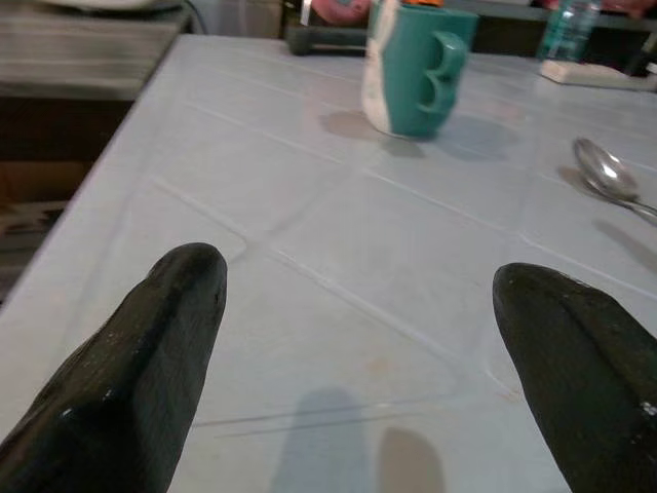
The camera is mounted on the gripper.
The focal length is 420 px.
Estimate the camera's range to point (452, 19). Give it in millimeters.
279
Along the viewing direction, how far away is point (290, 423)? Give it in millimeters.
130
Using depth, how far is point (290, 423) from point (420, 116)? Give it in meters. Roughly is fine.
0.26
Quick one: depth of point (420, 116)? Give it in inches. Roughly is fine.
13
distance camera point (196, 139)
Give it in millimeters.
306
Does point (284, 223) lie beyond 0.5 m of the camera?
nope
